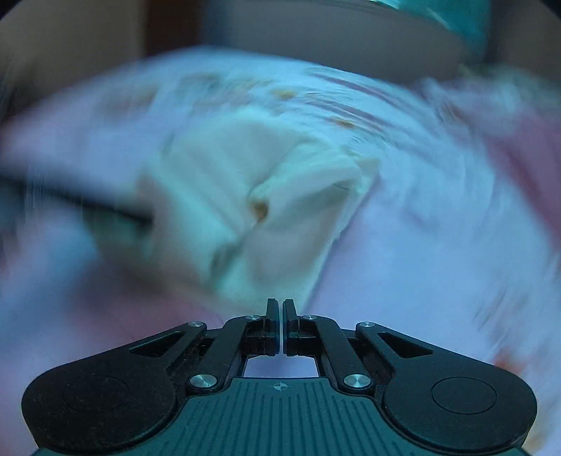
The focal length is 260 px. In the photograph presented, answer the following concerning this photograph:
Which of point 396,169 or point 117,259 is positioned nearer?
point 117,259

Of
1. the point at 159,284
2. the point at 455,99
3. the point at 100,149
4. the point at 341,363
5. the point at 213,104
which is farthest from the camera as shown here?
the point at 455,99

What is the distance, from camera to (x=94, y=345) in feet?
0.472

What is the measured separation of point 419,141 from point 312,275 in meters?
0.410

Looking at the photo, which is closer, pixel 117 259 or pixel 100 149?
pixel 117 259

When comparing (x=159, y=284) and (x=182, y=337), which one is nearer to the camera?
(x=182, y=337)

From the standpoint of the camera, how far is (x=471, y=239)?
0.872ft

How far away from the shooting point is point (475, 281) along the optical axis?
0.221 meters

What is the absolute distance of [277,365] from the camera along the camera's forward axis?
154 mm

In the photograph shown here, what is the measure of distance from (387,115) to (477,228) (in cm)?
37.7

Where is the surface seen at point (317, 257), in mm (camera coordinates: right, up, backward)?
(30, -13, -219)

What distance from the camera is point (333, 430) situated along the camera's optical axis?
0.040 meters

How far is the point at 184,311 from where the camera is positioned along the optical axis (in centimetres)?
17.6

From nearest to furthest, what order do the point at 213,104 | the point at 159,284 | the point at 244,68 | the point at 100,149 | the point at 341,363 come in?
the point at 341,363, the point at 159,284, the point at 100,149, the point at 213,104, the point at 244,68

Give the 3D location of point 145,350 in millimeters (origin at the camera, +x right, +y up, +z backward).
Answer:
(-41, -33, -67)

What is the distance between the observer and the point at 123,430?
0.108 feet

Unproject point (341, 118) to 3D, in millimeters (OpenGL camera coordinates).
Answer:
(119, 244, -466)

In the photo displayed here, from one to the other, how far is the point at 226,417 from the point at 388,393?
0.035m

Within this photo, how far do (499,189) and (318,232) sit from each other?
418 millimetres

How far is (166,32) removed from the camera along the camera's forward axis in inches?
64.01

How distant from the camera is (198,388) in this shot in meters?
0.052

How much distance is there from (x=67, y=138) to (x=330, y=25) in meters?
1.708

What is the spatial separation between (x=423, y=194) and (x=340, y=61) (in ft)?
5.283
